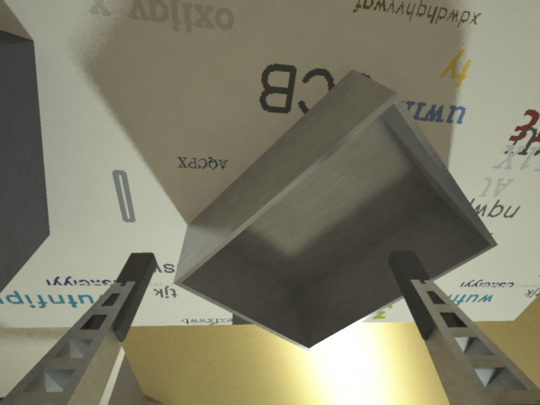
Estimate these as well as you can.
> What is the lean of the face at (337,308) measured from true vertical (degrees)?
0
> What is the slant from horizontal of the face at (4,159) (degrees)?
90
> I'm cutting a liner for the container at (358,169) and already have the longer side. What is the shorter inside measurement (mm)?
117
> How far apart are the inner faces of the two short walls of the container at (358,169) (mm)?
142
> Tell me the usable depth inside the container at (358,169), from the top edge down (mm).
50
